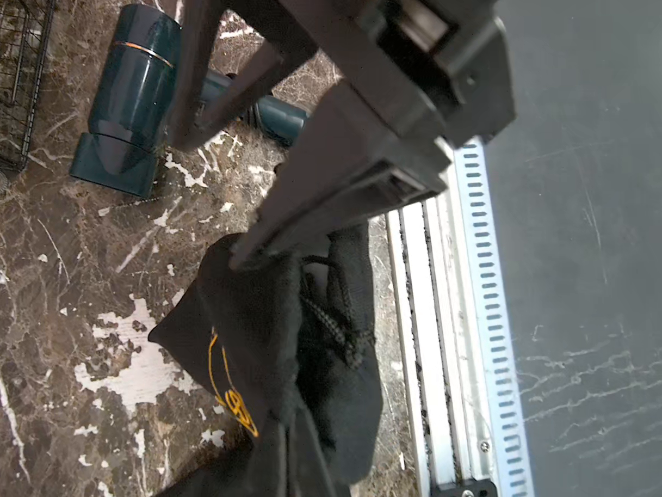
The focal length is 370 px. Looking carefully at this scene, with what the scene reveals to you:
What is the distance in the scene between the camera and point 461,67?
0.256 ft

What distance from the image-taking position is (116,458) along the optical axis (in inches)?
13.09

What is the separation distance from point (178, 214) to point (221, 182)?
0.054m

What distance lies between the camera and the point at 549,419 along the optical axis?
1.503 feet

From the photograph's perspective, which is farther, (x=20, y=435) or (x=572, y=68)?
(x=572, y=68)

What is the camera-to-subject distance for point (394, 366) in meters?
0.414

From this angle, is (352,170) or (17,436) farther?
(17,436)

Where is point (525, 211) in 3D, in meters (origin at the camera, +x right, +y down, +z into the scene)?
(0.228, -0.044, 0.468)

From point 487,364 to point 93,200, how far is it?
451mm

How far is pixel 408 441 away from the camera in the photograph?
41.3 centimetres

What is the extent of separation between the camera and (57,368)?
32.1cm

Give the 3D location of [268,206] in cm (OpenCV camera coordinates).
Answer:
(-2.0, -1.2, 10.8)

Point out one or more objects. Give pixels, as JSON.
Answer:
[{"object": "wire rack", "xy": [1, 81]}]

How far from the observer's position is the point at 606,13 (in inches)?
20.60

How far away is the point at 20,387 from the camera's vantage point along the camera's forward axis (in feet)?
1.024

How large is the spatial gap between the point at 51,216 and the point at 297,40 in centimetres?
31.6

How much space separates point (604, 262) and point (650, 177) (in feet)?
0.430

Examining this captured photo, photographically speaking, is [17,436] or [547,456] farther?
[547,456]
